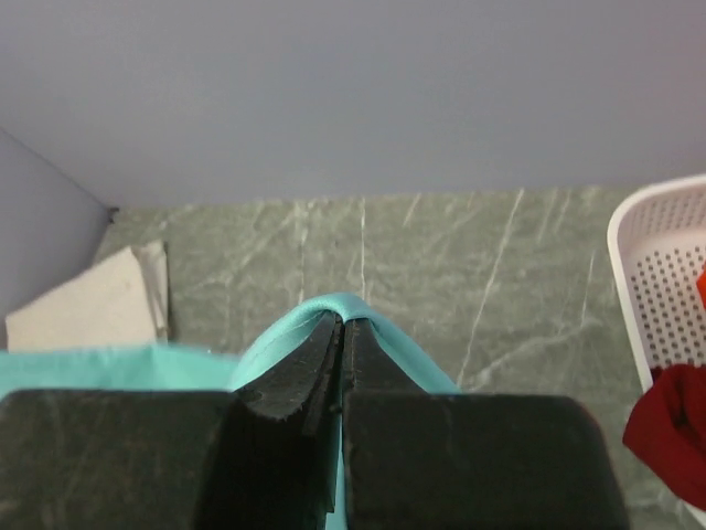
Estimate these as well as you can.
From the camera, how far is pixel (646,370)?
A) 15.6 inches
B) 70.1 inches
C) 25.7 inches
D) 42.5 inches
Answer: A)
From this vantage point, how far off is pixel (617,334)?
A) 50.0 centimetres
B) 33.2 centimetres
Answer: A)
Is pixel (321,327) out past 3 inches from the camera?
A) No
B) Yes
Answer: B)
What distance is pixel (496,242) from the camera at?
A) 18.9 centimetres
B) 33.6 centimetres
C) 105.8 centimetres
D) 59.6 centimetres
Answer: D)
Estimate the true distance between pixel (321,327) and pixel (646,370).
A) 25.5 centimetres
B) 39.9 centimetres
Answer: B)
